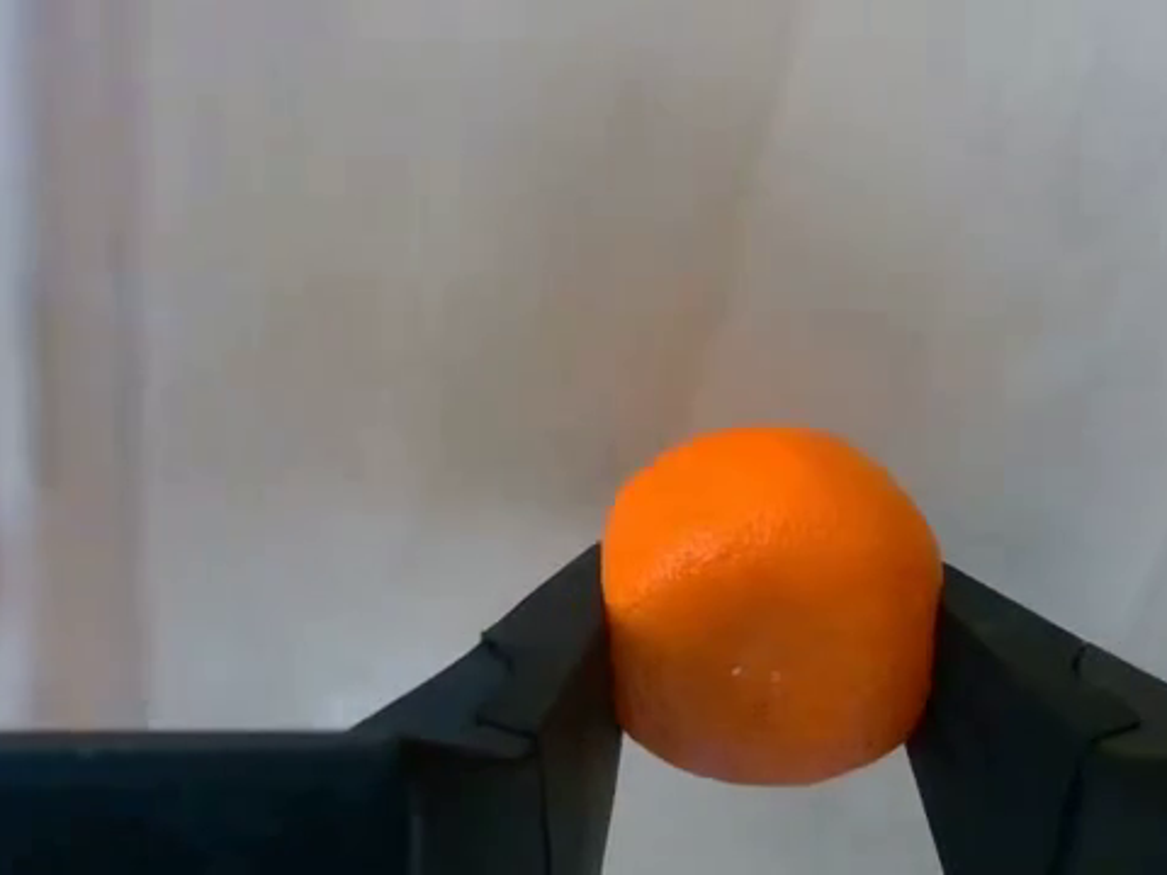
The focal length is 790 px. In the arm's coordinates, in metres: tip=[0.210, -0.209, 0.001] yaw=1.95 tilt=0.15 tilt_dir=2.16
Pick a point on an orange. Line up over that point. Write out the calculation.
Orange: at (771, 603)
Spot straight below the gripper: (771, 581)
Gap right in the picture: about -0.006 m
Gap up in the picture: about 0.012 m (measured parallel to the ground, though from here the point appears below the landing spot)
Picture right, in the arm's axes = (cos(yaw), sin(yaw)) = (cos(1.95), sin(1.95)) = (-0.370, 0.929)
Picture up, in the arm's axes = (-sin(yaw), cos(yaw)) = (-0.929, -0.370)
Move = gap right * picture right + gap up * picture up = -0.006 * (-0.370, 0.929) + 0.012 * (-0.929, -0.370) = (-0.009, -0.010) m
New position = tip + move = (0.210, -0.209) + (-0.009, -0.010) = (0.201, -0.219) m
Distance to move = sqrt((-0.009)^2 + (-0.010)^2) = 0.013 m
Lined up to begin with (within 0.02 m)? 0.013 < 0.02, so yes
